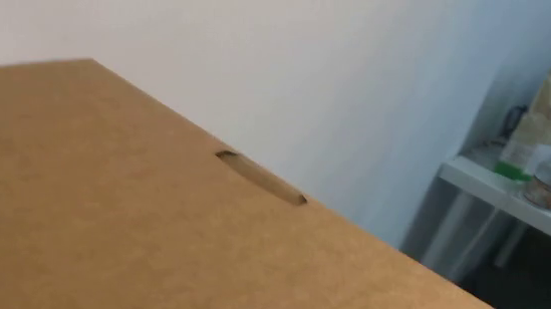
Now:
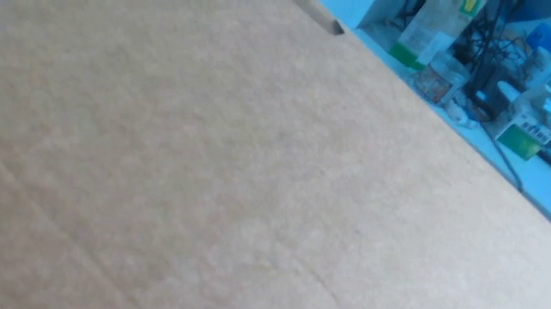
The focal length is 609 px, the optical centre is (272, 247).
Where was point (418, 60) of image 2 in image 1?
[524, 173]
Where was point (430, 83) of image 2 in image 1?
[538, 192]
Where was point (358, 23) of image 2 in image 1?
[458, 151]
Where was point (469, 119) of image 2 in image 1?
out of view
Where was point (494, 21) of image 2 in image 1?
out of view
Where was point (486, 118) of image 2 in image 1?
out of view
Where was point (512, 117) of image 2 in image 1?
out of view
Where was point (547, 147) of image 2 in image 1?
out of view
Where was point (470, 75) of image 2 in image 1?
out of view
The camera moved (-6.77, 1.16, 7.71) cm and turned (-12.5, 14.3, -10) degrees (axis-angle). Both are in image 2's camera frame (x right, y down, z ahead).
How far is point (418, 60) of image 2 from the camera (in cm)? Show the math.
Same point in image 1: (524, 173)
Lens distortion: small
With the camera's turn undone = (524, 173) rotated by (12.5, -14.3, 10) degrees = (386, 75)
Disparity in x = 386 - 418 = -32 px
Pixels from centre = 386 - 272 = 114 px
Depth = (focal length * move right - pixels from centre * move ahead) / disparity = (609 * (-6.77) - 114 * 7.71) / (-32) = (-4122.93 - 878.94) / (-32) = -5001.87 / (-32) = 156.3 cm
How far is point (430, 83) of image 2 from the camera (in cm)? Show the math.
Same point in image 1: (538, 192)
Lens distortion: small
With the camera's turn undone = (538, 192) rotated by (12.5, -14.3, 10) degrees = (394, 96)
Disparity in x = 394 - 430 = -36 px
Pixels from centre = 394 - 272 = 122 px
Depth = (focal length * move right - pixels from centre * move ahead) / disparity = (609 * (-6.77) - 122 * 7.71) / (-36) = (-4122.93 - 940.62) / (-36) = -5063.55 / (-36) = 140.7 cm
